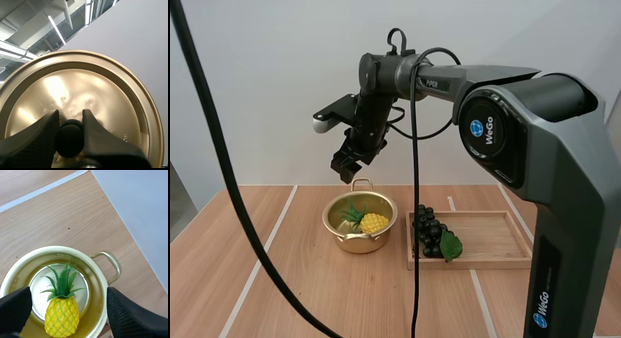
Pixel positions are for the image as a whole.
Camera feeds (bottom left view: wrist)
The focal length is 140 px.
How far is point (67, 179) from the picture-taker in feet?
1.035

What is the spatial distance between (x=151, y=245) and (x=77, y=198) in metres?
0.202

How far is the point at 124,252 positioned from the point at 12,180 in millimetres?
295

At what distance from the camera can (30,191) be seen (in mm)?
300

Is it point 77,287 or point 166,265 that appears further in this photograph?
point 166,265

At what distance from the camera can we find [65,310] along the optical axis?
19.5cm

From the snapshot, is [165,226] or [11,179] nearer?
[11,179]

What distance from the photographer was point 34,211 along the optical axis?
294 mm

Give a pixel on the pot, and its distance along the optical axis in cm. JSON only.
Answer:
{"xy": [95, 269], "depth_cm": 21.3}

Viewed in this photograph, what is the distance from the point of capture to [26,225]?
0.944 feet

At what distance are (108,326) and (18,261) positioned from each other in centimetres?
20.3

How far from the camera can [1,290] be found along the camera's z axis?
19.7 cm

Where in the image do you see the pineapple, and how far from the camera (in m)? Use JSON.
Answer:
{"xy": [61, 314], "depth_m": 0.194}

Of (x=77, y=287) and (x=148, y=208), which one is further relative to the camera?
(x=148, y=208)

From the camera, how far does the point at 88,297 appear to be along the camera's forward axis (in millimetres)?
265

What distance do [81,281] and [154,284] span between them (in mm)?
165

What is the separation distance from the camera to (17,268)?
205mm

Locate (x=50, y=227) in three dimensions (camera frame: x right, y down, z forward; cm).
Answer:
(-7.2, -5.6, 29.3)

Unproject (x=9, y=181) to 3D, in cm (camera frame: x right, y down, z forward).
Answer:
(-16.5, -15.8, 29.8)
